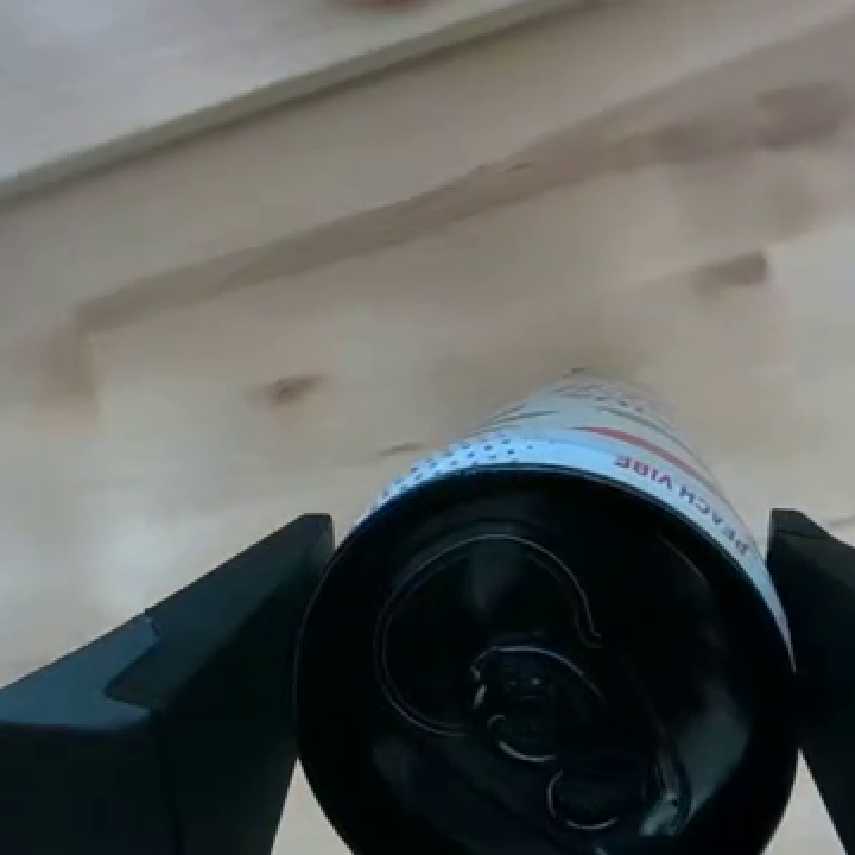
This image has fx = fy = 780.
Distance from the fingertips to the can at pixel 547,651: 1.0 in.
